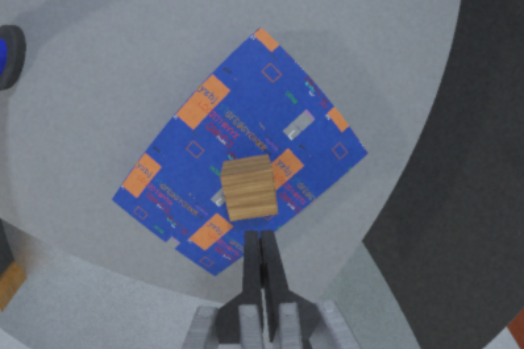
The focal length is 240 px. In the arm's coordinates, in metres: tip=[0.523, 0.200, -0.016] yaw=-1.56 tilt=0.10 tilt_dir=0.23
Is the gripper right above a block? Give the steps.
Block: pixel (249, 187)
Where the gripper would land: (253, 193)
Offset right in the image: about -0.003 m
Offset up in the image: about 0.005 m
Image right, in the arm's axes = (cos(yaw), sin(yaw)) = (cos(-1.56), sin(-1.56)) = (0.011, -1.000)
Image up, in the arm's axes = (-sin(yaw), cos(yaw)) = (1.000, 0.011)
Move = offset right * image right + offset up * image up = -0.003 * (0.011, -1.000) + 0.005 * (1.000, 0.011) = (0.005, 0.003) m
Target = tip + move = (0.523, 0.200) + (0.005, 0.003) = (0.528, 0.203) m
Distance to move = sqrt(0.005^2 + 0.003^2) = 0.006 m
Lined up (within 0.02 m)? 0.006 < 0.02, so yes
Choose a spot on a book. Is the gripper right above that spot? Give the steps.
Book: pixel (237, 126)
Where the gripper would land: (253, 193)
Offset right in the image: about -0.013 m
Offset up in the image: about 0.042 m
Image right, in the arm's axes = (cos(yaw), sin(yaw)) = (cos(-1.56), sin(-1.56)) = (0.011, -1.000)
Image up, in the arm's axes = (-sin(yaw), cos(yaw)) = (1.000, 0.011)
Move = offset right * image right + offset up * image up = -0.013 * (0.011, -1.000) + 0.042 * (1.000, 0.011) = (0.042, 0.013) m
Target = tip + move = (0.523, 0.200) + (0.042, 0.013) = (0.565, 0.213) m
Distance to move = sqrt(0.042^2 + 0.013^2) = 0.044 m
Lined up (within 0.02 m)? 0.044 >= 0.02, so no
